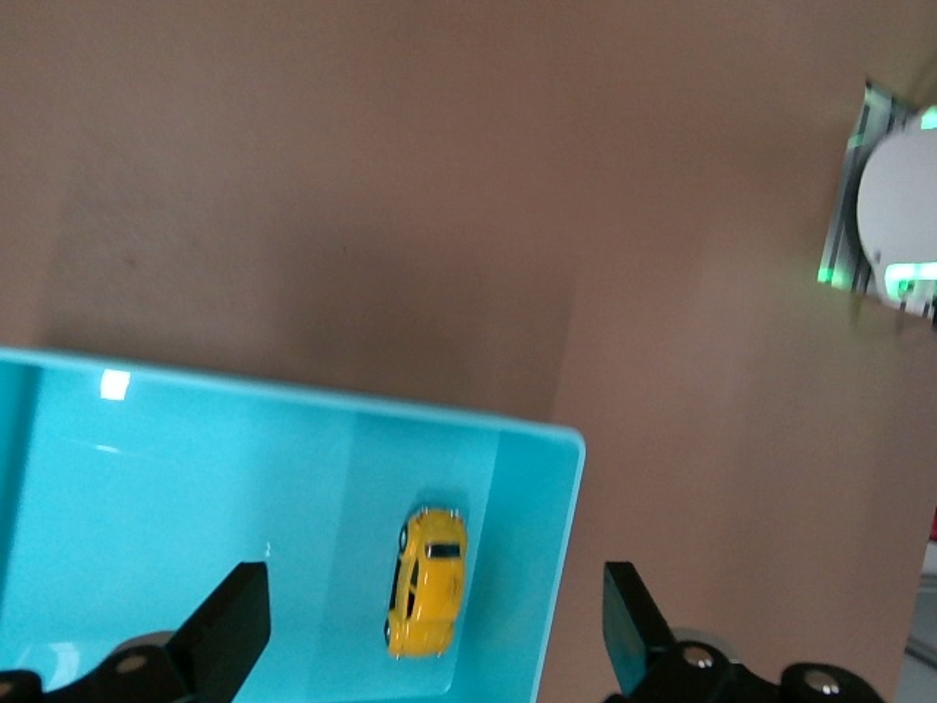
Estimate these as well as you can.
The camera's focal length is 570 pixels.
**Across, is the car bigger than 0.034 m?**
yes

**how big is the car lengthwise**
0.104 m

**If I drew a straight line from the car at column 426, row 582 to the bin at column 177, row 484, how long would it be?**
0.171 m

